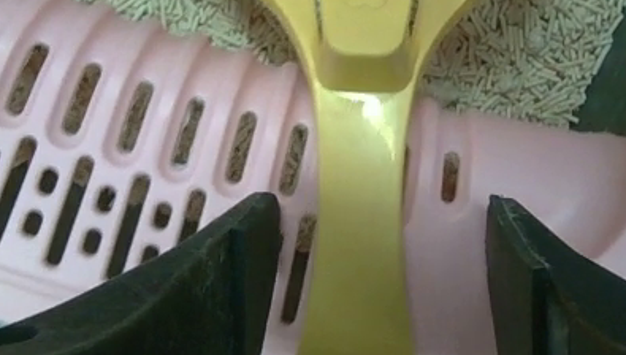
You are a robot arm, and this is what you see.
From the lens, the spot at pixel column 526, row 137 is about 6.3 inches away.
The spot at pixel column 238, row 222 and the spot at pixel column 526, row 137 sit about 3.0 inches from each other.
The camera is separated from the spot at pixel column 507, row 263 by 4.2 inches.
